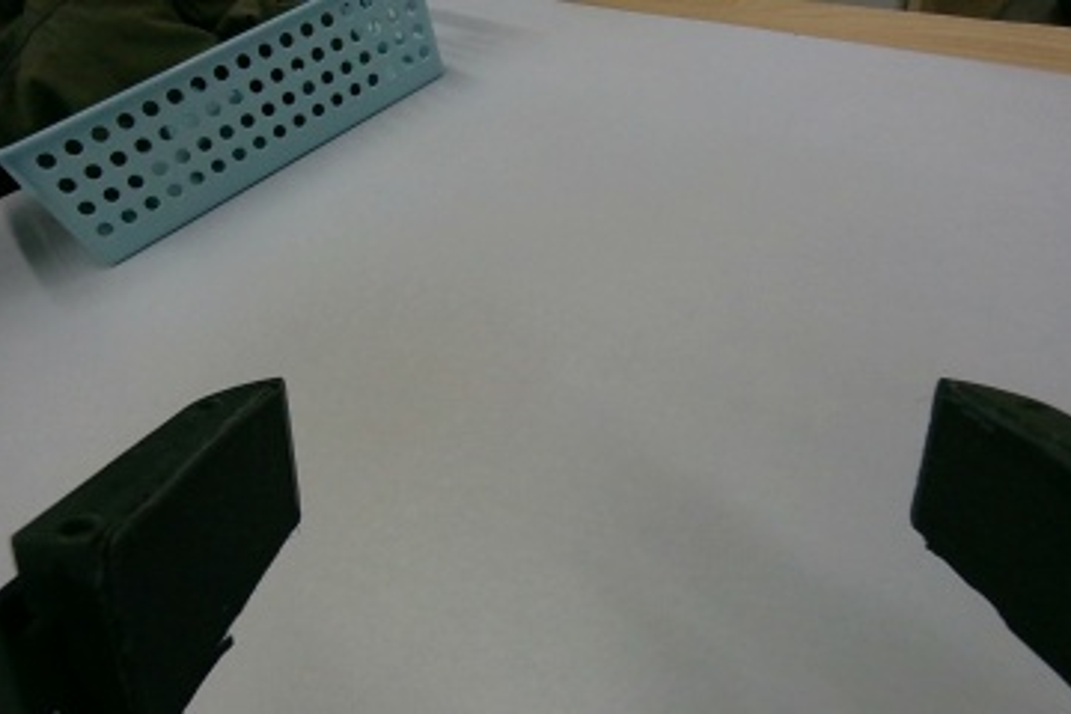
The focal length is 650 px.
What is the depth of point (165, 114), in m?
0.371
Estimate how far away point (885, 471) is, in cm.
19.4
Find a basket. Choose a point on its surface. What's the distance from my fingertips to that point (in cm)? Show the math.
Where the fingertips would meet: at (594, 394), depth ≈ 11.2 cm
Basket: at (212, 120), depth ≈ 39.0 cm
Ahead = object depth − fingertip depth = 39.0 − 11.2 = 27.8 cm
Right of the fingertips ≈ -20.9 cm
Down from the fingertips ≈ -15.0 cm
Straight-line distance = √(ahead² + right² + down²) = √(27.8² + (-20.9)² + (-15.0)²) = 37.9 cm
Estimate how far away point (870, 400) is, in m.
0.212
